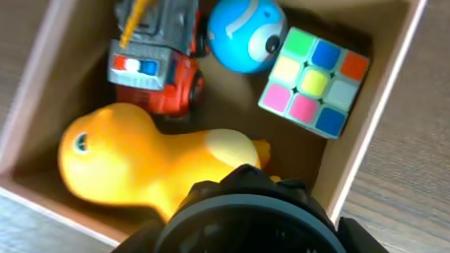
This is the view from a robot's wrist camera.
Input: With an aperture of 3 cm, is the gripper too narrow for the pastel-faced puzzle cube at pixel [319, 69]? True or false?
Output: true
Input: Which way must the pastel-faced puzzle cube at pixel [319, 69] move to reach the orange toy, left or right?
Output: left
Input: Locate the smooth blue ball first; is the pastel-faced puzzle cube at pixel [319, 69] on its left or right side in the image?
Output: right
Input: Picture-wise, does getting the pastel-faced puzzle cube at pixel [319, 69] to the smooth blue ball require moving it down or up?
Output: up
